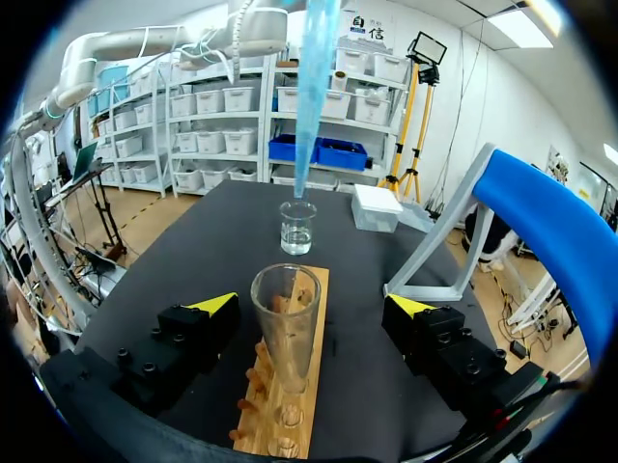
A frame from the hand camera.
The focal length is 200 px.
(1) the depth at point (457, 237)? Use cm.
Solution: 200.5
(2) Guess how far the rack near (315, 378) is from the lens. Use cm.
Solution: 13.7
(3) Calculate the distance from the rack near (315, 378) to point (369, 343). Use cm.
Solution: 12.6
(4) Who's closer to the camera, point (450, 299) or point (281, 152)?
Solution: point (450, 299)
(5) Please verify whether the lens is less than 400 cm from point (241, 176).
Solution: Yep.
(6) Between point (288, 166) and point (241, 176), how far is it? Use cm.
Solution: 52.1
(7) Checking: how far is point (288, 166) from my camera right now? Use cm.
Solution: 213.4
